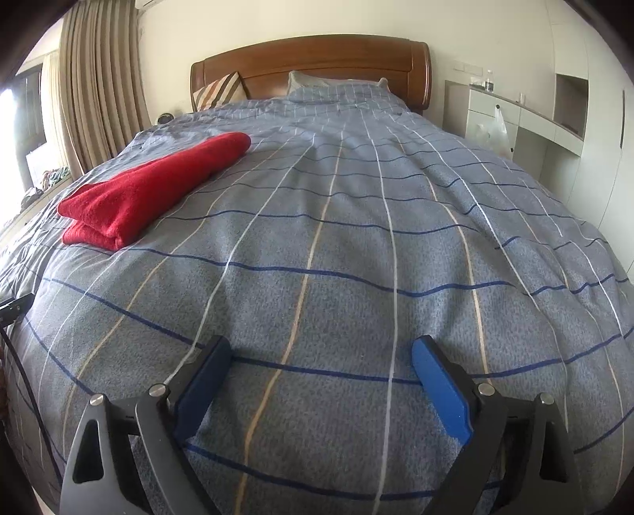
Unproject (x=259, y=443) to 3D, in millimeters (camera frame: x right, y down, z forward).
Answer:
(-20, 56, 64)

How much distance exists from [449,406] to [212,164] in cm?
31.5

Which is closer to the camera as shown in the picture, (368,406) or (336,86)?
(368,406)

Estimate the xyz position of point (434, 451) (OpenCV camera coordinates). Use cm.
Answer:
(3.8, 5.9, 5.7)

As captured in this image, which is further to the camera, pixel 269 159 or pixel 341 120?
pixel 341 120

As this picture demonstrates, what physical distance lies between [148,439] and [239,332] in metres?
0.06

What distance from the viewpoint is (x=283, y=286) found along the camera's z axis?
0.390ft

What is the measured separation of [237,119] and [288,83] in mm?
753

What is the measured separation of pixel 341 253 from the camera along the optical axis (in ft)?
0.45

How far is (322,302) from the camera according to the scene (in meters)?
0.11

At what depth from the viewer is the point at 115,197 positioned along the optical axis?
166 millimetres

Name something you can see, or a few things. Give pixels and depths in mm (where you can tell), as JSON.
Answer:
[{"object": "desk", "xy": [547, 127]}, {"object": "plastic bag", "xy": [495, 131], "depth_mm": 1004}, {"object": "sweater", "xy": [151, 186], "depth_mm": 186}, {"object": "wooden headboard", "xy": [317, 60]}]

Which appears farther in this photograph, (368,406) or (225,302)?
(225,302)

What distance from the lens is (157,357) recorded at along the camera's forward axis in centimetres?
8.6

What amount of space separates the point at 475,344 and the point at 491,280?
0.158 feet

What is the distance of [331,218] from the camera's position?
6.60 inches

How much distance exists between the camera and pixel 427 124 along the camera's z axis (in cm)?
53.7

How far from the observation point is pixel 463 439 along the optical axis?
50 millimetres
